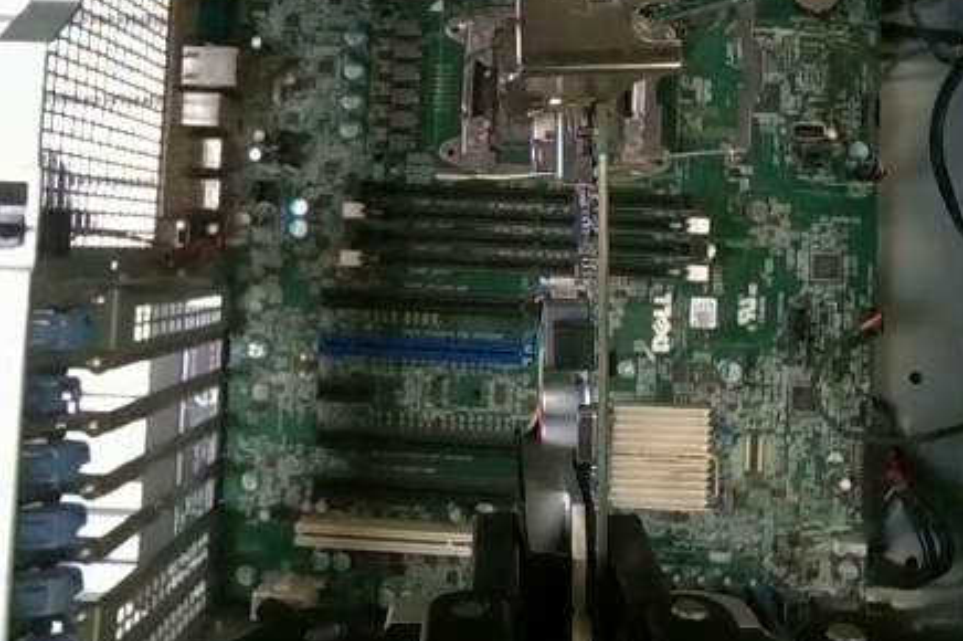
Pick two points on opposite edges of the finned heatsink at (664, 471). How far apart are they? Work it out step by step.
True span ~ 4.5 cm
Edge pixels: (664, 405), (664, 511)
Apparent span = 511 - 405 = 106 px
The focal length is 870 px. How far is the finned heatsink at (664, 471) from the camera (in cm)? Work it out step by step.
Distance from the camera = focal length * true span / apparent span = 870 * 4.5 / 106 = 36.9 cm
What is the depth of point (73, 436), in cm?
26.9
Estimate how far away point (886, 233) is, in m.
0.386
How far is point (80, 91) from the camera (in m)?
0.274
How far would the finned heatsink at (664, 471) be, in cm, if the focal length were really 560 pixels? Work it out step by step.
Distance from the camera = focal length * true span / apparent span = 560 * 4.5 / 106 = 23.8 cm
